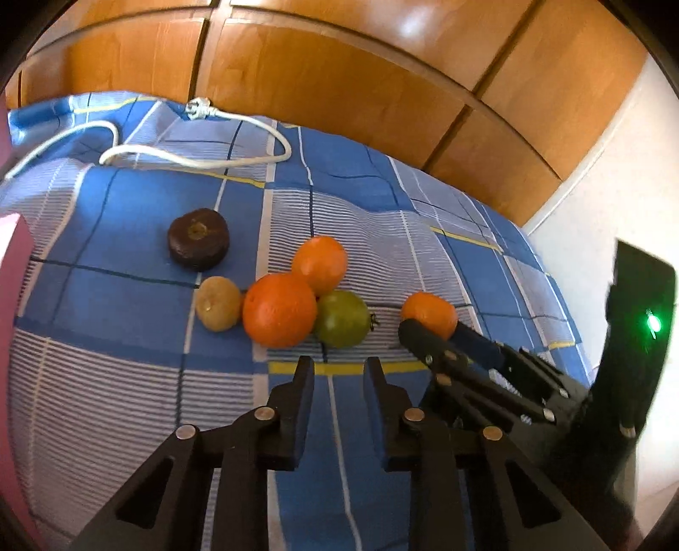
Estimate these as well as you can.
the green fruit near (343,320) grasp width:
1.2 in
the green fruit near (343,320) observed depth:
5.3 in
